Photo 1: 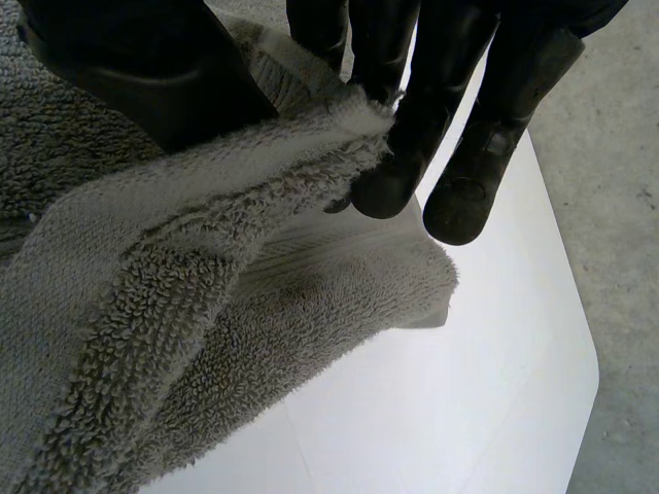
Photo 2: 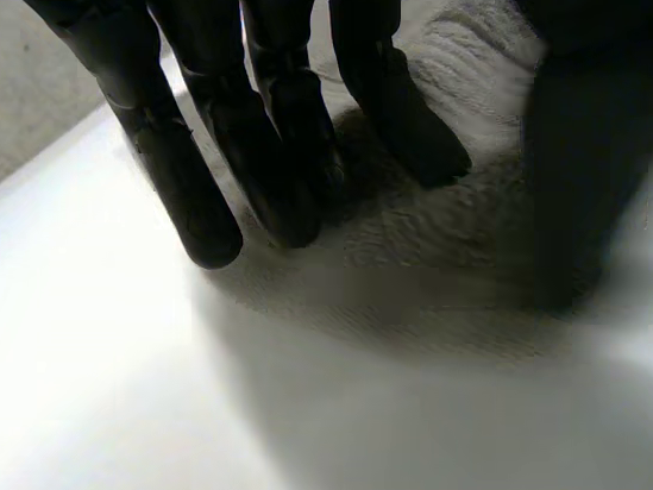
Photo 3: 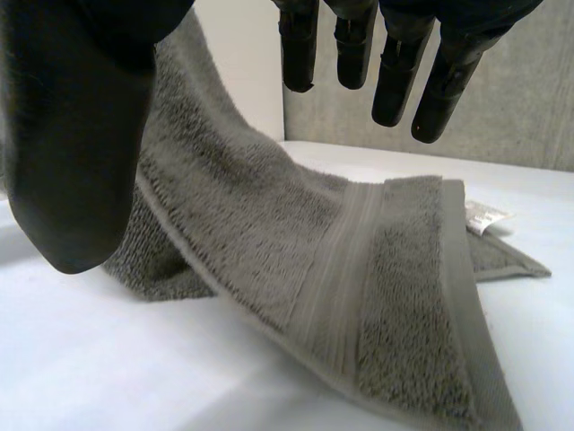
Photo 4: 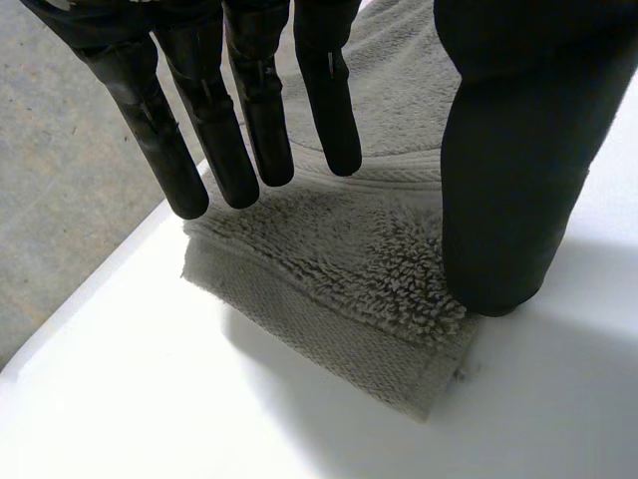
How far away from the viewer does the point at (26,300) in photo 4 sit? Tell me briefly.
Maybe 0.542 metres.
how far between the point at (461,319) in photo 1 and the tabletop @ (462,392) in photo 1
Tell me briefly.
roughly 0.052 metres
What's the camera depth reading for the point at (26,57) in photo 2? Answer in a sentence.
It's about 0.602 metres away.
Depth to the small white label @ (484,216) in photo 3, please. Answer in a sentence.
That's 0.340 metres.
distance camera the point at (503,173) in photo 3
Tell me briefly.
Depth: 0.528 metres.
